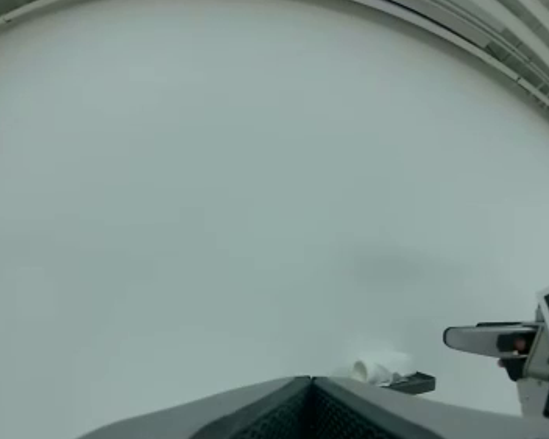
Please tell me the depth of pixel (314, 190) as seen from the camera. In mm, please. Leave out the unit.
485
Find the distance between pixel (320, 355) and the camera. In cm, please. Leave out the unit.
36.1
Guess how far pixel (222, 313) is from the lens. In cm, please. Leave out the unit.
37.5
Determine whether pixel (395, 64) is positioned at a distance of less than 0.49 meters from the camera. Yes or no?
No
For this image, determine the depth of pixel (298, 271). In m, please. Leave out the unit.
0.416
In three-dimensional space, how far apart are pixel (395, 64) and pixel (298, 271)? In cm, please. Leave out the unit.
85.3
